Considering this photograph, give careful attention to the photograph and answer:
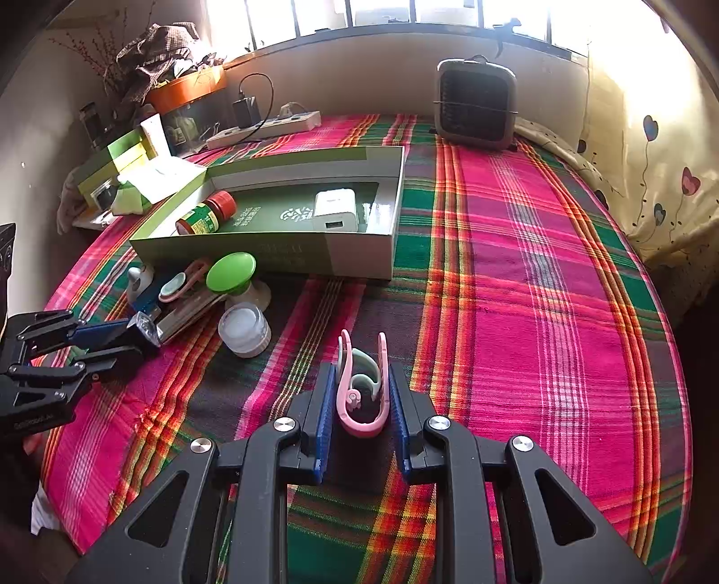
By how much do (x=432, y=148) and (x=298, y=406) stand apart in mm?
363

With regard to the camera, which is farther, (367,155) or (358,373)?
(367,155)

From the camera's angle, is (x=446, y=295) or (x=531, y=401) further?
(x=446, y=295)

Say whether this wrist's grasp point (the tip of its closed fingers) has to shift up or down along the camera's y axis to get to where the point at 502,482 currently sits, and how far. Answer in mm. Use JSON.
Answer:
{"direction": "down", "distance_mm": 17}

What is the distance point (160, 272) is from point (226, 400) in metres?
0.147

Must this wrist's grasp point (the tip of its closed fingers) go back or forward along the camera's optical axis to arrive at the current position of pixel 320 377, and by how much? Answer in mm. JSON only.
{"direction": "back", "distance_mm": 22}

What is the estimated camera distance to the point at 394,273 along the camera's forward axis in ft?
0.583

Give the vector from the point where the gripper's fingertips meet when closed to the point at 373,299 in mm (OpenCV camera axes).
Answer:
(8, -37, 36)

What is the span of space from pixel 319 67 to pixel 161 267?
23.22 inches

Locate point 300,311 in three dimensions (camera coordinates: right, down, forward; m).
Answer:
(-0.035, 0.006, 0.165)

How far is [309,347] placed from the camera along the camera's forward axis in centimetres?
14.8

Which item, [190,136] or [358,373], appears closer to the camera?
[358,373]

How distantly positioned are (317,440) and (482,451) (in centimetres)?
5.0

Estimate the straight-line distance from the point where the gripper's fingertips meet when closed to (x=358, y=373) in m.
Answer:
0.003

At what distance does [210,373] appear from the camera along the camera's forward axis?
14.2 cm

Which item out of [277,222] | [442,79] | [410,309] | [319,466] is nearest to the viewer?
[319,466]

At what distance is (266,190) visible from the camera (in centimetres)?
27.8

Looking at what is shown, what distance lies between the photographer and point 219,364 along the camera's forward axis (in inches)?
5.73

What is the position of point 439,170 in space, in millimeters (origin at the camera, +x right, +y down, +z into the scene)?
(92, -147, 277)

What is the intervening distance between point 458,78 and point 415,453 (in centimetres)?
41.4

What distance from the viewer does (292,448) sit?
7.3 centimetres

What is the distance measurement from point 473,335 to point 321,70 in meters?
0.670

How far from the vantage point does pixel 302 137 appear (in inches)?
16.32

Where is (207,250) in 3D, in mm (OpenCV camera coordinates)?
(-111, -38, 180)

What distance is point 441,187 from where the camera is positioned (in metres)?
0.249

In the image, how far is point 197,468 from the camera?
55 mm

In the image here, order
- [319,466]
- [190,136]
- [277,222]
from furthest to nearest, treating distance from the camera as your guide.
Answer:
1. [190,136]
2. [277,222]
3. [319,466]
